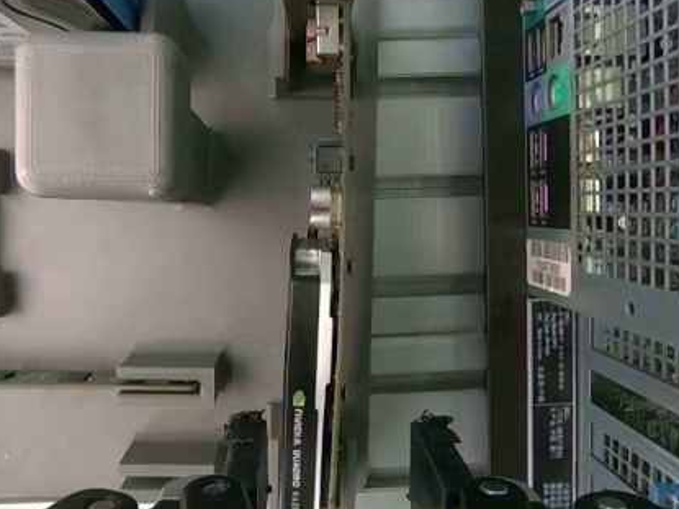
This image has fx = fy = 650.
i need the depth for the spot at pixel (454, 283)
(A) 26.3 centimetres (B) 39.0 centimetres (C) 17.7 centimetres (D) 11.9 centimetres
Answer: A
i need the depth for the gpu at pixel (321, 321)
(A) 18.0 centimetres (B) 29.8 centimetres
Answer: A
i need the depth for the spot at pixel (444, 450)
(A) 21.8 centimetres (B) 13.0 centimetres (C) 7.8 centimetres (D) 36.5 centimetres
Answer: B
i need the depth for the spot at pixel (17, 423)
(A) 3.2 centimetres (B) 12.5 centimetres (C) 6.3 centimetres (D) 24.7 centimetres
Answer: D
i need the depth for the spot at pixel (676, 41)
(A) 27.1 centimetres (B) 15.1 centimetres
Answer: B
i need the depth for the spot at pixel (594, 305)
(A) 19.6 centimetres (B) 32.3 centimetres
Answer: A
